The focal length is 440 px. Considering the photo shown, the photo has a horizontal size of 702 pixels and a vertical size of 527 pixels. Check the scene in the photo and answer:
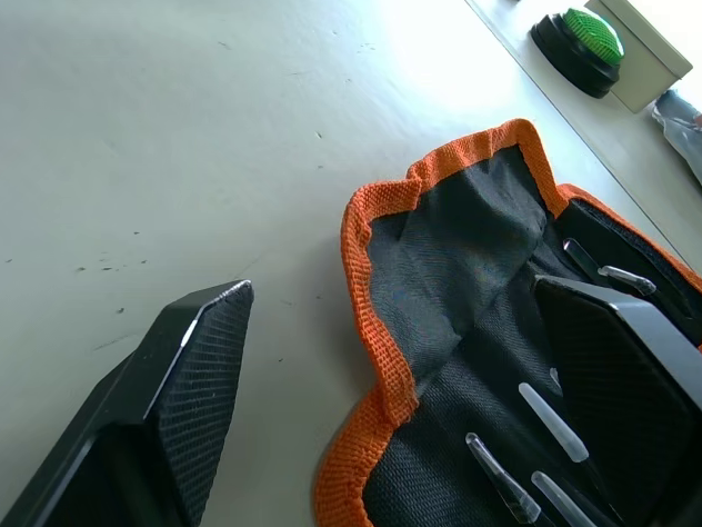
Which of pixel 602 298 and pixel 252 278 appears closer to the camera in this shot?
pixel 602 298

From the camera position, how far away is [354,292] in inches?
4.36

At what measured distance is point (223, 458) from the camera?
0.08 meters

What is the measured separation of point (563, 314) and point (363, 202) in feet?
0.21

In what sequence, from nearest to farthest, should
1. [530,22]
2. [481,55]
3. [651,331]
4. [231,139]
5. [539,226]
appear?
[651,331] < [231,139] < [539,226] < [481,55] < [530,22]

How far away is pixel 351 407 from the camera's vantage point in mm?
106

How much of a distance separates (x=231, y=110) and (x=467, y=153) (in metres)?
0.09

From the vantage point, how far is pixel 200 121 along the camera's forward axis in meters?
0.13

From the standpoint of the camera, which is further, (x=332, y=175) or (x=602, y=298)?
(x=332, y=175)

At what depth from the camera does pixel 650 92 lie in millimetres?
376

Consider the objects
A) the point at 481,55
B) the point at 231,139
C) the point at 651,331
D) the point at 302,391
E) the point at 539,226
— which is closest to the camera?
the point at 651,331

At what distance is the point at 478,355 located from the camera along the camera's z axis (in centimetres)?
13.4

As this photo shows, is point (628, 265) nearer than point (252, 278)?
No

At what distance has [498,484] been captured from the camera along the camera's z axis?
4.32 inches

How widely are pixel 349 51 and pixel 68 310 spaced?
0.534 ft

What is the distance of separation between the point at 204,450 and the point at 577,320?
6.9 centimetres

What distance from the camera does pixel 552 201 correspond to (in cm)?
20.5

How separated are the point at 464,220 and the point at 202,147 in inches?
3.71

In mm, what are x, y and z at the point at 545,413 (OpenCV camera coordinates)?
(59, 45, 130)

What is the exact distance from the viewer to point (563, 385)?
0.313 feet

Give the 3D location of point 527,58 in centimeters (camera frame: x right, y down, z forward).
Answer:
(13.3, -15.4, 32.2)

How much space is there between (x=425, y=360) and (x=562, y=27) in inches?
13.63

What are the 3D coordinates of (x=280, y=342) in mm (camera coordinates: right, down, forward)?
(-17, 19, 105)
